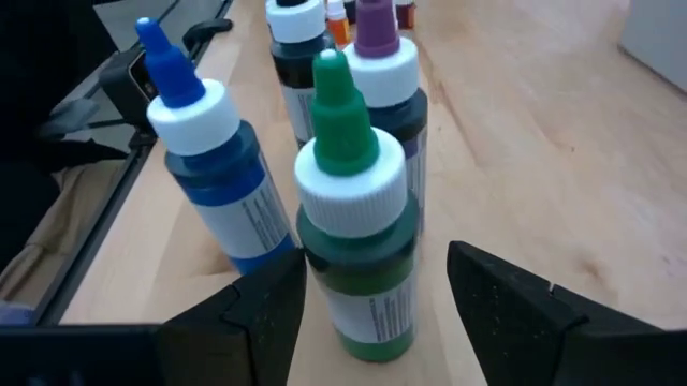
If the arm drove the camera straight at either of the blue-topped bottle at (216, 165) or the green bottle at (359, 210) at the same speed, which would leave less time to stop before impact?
the green bottle
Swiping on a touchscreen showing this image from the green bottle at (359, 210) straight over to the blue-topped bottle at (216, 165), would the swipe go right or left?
left
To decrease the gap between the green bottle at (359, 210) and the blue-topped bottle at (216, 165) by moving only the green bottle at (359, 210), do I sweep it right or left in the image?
left
